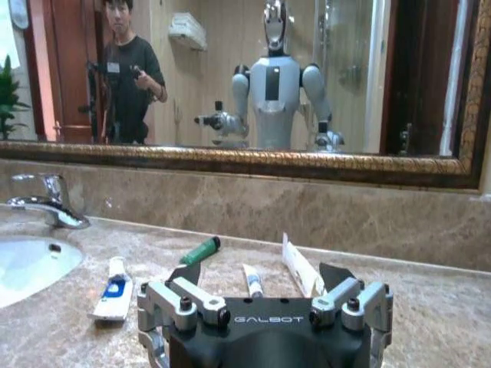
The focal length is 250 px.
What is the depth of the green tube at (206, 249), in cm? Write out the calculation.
Actual size ≈ 9.5 cm
Edges: (184, 264), (219, 241)
Size in the image = √((219 - 184)² + (264 - 241)²) = 42 px
Depth = focal length · actual size / size in the image = 250 · 9.5 / 42 = 56.5 cm
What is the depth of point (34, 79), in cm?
164.2
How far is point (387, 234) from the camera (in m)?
0.550
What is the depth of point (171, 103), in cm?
255.7
